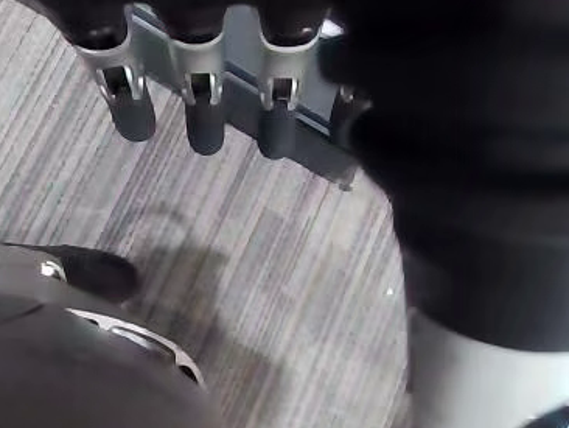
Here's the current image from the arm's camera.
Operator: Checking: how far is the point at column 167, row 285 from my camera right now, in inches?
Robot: I'd say 22.5 in.
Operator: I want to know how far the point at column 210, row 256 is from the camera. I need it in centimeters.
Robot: The depth is 59.2 cm.
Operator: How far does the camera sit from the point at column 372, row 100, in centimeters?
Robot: 7.2 cm.
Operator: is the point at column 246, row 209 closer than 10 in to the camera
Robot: No
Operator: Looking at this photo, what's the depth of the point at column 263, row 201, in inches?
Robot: Around 24.4 in.
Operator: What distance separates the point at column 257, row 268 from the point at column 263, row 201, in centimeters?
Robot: About 8.8 cm, straight-line.
